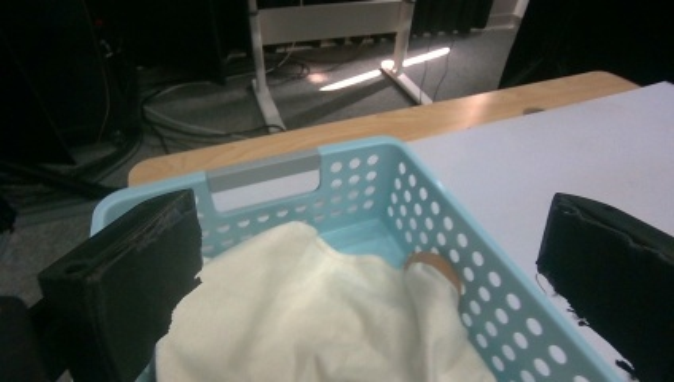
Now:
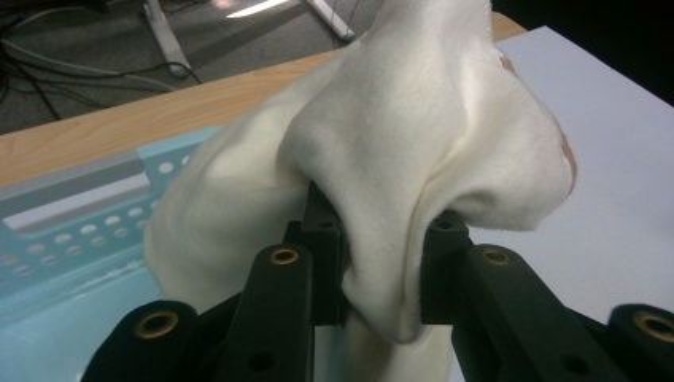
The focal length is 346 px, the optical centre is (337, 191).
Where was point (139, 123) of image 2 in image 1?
[281, 149]
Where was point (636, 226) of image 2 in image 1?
out of view
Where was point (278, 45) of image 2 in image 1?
[364, 113]
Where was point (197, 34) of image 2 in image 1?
[293, 103]
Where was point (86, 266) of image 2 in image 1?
hidden
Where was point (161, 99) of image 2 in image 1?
[298, 132]
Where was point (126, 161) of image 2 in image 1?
[309, 156]
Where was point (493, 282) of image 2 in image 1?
on the gripper
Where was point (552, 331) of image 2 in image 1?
on the gripper
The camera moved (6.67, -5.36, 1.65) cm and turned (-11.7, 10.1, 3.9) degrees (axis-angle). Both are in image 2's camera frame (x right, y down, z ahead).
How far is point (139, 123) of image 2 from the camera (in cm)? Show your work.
Match in image 1: (281, 149)
Lens distortion: small
With the camera's turn undone = (281, 149) rotated by (11.7, -10.1, -3.9) degrees = (206, 77)
Parallax in x = 206 - 139 = 67 px
Pixels from centre = 206 - 337 = -131 px
Depth = (focal length * move right - pixels from centre * move ahead) / parallax = (346 * 6.67 - (-131) * 1.65) / 67 = (2307.82 - (-216.15)) / 67 = 2523.97 / 67 = 37.7 cm
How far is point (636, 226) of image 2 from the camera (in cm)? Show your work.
Match in image 1: out of view, so can't triangulate
Depth ~ 34.7 cm
